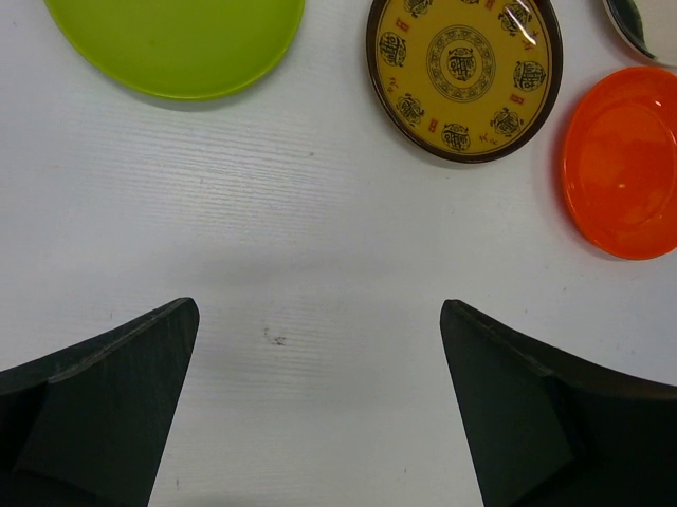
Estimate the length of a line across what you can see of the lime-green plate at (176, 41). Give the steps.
Actual span ≈ 12.0 cm
Edge pixels: (77, 50), (287, 50)
Span in the image = 287 - 77 = 210 px
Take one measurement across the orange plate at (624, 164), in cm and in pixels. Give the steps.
Actual span ≈ 14.1 cm
Edge pixels: (616, 72), (616, 256)
Span in the image = 256 - 72 = 184 px
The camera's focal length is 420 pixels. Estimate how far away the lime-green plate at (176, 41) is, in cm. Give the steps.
Distance = focal length × actual span / span in the image = 420 × 12.0 / 210 = 24.0 cm
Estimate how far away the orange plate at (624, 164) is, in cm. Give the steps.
Distance = focal length × actual span / span in the image = 420 × 14.1 / 184 = 32.2 cm
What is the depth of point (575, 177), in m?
0.321
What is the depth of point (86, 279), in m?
0.257
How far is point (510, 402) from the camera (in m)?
0.091
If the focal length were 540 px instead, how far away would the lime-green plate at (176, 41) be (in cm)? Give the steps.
Distance = focal length × actual span / span in the image = 540 × 12.0 / 210 = 30.9 cm
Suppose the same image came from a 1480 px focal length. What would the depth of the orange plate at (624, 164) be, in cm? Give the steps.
Distance = focal length × actual span / span in the image = 1480 × 14.1 / 184 = 113.4 cm
